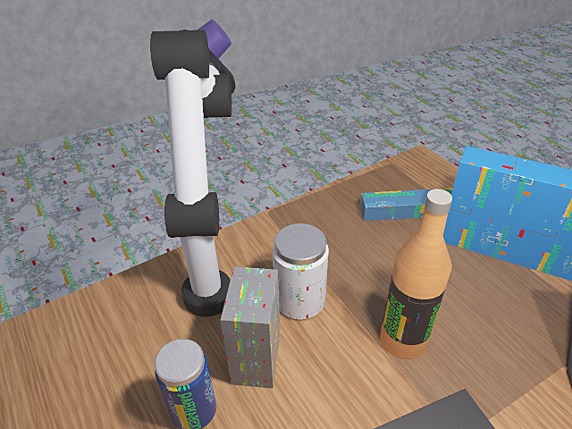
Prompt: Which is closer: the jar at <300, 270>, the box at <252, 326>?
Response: the box

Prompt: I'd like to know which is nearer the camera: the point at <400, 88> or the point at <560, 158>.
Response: the point at <560, 158>

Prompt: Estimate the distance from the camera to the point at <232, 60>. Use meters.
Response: about 3.13 metres

